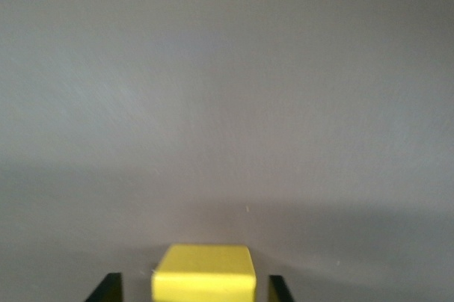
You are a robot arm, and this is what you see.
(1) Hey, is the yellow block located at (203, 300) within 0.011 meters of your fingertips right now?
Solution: No
